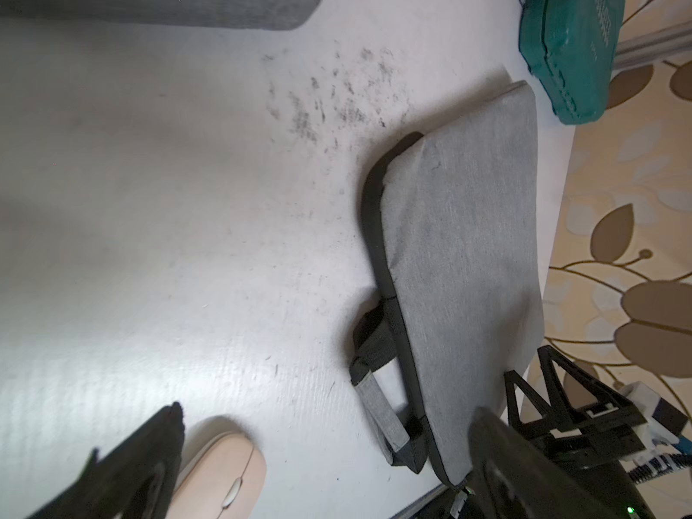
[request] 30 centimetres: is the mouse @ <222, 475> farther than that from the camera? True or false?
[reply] false
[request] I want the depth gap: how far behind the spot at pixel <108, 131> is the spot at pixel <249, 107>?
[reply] 4.2 centimetres
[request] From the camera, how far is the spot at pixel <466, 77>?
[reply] 31.5 centimetres
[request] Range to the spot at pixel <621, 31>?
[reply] 56.3 centimetres
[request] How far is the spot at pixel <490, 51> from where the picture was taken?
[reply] 34.1 centimetres
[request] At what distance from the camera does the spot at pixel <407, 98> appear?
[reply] 25.7 centimetres
